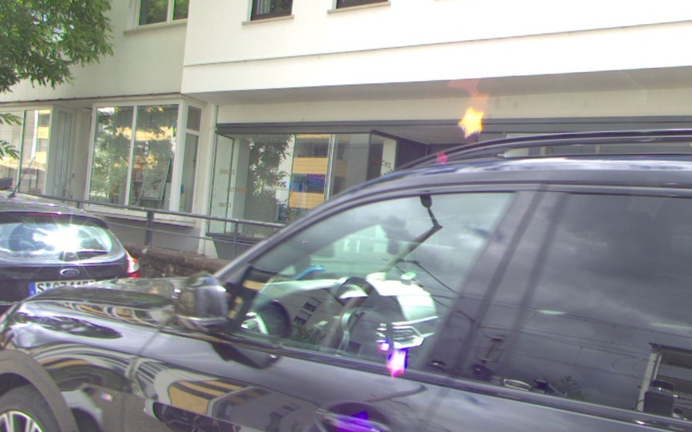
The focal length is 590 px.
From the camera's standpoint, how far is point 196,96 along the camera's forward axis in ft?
38.0

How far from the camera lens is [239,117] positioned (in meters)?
11.9

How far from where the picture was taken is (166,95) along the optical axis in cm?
1224

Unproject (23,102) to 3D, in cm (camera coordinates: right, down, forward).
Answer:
(-847, -285, 1694)

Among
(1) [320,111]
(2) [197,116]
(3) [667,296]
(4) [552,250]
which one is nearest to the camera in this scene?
(3) [667,296]

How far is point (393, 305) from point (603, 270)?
0.97m

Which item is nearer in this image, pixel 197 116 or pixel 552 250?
pixel 552 250

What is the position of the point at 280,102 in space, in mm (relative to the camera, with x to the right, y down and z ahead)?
(-1158, -1984, 11137)

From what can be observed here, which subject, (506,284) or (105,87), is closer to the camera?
(506,284)

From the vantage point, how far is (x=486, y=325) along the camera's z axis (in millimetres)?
3027

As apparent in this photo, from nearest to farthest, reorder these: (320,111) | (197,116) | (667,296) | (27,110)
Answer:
(667,296) < (320,111) < (197,116) < (27,110)

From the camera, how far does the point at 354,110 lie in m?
10.3

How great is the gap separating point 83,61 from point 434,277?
1130 cm

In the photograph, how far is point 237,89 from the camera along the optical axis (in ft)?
35.0

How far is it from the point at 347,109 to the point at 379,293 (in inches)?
331

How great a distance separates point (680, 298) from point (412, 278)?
223 cm

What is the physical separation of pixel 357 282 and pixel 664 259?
1.12 metres

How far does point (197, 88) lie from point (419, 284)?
29.5ft

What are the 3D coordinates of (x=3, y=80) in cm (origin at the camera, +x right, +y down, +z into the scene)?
(-800, -303, 1516)

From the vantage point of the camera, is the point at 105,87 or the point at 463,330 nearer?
the point at 463,330

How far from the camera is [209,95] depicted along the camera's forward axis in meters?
11.3

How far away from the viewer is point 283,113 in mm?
11231

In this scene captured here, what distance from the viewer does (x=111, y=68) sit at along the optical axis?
14633 millimetres
